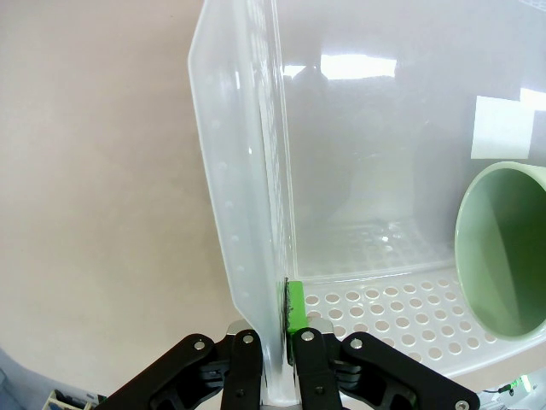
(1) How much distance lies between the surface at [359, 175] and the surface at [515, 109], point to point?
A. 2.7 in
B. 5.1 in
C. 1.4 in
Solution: B.
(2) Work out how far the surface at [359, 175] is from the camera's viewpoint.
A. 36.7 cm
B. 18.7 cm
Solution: B.
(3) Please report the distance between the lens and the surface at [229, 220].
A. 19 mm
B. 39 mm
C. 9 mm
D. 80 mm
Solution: D.
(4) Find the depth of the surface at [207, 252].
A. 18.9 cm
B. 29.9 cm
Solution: A.
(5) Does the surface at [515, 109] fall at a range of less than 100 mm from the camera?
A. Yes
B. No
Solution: B.
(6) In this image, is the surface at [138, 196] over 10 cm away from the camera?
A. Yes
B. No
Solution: A.
